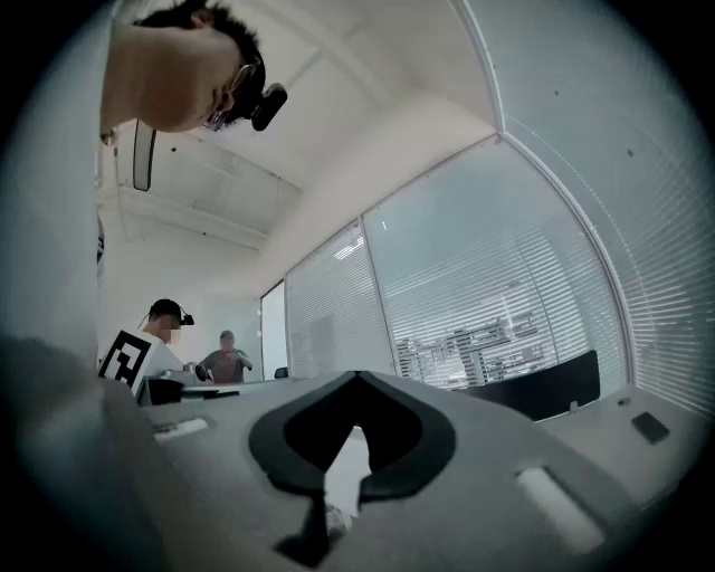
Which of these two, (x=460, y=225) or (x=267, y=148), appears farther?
(x=267, y=148)

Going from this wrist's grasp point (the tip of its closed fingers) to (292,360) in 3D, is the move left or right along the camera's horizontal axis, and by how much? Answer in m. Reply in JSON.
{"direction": "left", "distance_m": 0.678}

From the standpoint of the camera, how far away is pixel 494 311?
0.652m

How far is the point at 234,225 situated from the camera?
7.430 feet

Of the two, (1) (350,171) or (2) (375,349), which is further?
(1) (350,171)

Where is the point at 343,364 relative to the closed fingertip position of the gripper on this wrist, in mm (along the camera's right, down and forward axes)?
(-108, 522, 1051)

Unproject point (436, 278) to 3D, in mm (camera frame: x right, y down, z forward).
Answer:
(414, -38, 863)

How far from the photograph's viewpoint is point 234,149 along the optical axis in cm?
146.7

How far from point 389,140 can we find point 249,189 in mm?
1953

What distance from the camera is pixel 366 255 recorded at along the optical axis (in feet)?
3.956

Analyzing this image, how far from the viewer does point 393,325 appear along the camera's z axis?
976 millimetres

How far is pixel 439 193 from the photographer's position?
913 millimetres

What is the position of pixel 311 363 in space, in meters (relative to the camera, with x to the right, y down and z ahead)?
(-0.426, 0.688, 1.382)

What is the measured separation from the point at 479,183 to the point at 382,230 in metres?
0.683

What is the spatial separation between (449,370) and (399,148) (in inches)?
64.85

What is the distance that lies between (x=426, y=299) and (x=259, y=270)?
2.700m

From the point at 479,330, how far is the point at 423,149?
1286mm

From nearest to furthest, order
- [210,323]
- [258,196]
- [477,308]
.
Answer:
[477,308] < [210,323] < [258,196]

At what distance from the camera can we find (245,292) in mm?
2360

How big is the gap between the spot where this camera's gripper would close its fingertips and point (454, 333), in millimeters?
825

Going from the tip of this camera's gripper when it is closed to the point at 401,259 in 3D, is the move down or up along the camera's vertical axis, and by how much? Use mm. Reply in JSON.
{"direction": "up", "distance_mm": 214}

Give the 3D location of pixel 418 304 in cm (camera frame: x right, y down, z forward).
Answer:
(32.7, 10.3, 90.3)

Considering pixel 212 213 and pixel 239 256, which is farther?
pixel 239 256

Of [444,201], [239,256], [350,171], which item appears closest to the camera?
[444,201]

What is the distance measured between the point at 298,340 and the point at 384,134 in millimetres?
2186

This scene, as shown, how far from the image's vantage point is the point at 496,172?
27.25 inches

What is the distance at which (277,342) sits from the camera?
6.368 ft
